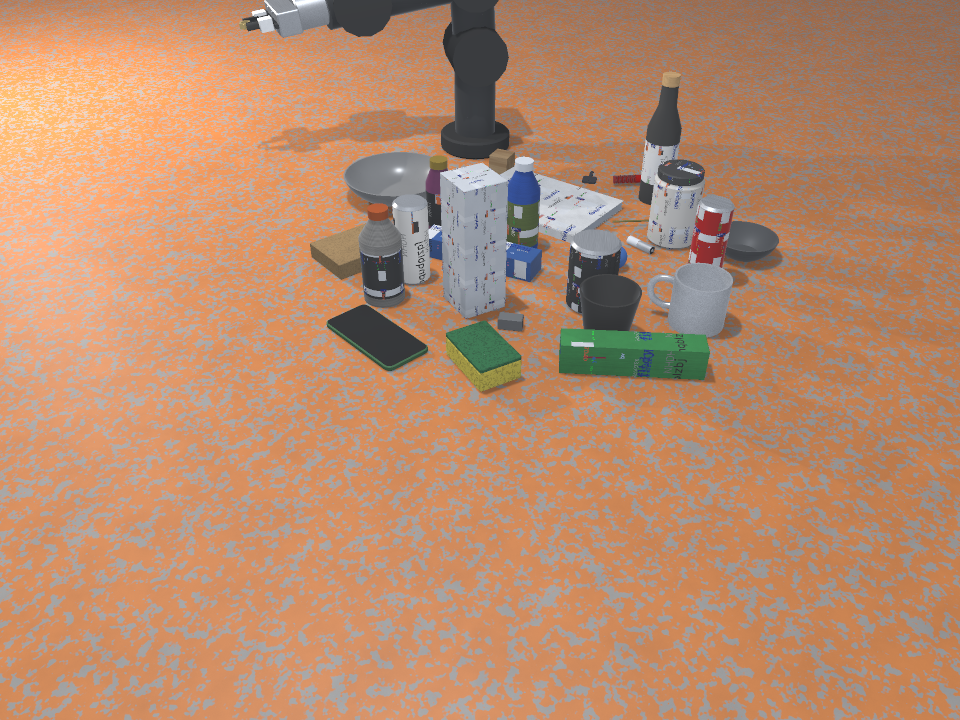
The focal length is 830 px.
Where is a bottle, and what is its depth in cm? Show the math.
Position in the image: (381, 259)
Opposite edges: (376, 203), (386, 307)
Apparent size = sqrt((386 - 376)^2 + (307 - 203)^2) = 104 px
True size: about 15.7 cm
Distance = focal length * true size / apparent size = 830 * 15.7 / 104 = 125.3 cm
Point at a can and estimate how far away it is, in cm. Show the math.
Position in the image: (413, 236)
Opposite edges: (409, 194), (413, 284)
Apparent size = sqrt((413 - 409)^2 + (284 - 194)^2) = 90 px
True size: about 14.0 cm
Distance = focal length * true size / apparent size = 830 * 14.0 / 90 = 129.1 cm
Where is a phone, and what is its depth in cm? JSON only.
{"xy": [377, 337], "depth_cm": 117.7}
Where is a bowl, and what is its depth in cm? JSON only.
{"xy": [388, 176], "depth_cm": 159.9}
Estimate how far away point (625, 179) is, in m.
1.580
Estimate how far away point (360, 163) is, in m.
1.578
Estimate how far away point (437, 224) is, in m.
1.420
